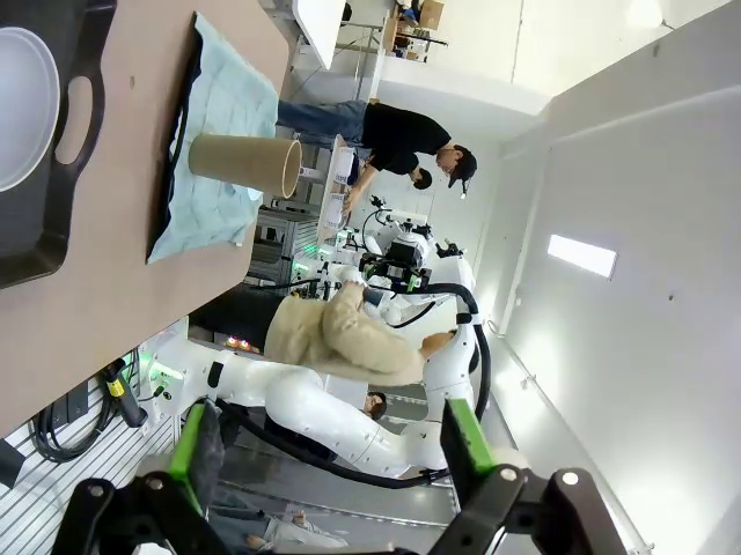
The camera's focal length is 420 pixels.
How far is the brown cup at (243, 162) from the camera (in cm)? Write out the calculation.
True size: about 7.1 cm
Endpoints: (239, 184), (250, 136)
Size in pixels = sqrt((250 - 239)^2 + (184 - 136)^2) = 49 px
Depth = focal length * true size / size in pixels = 420 * 7.1 / 49 = 60.9 cm
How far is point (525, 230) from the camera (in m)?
4.206
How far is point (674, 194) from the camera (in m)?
2.082
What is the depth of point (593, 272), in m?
2.960
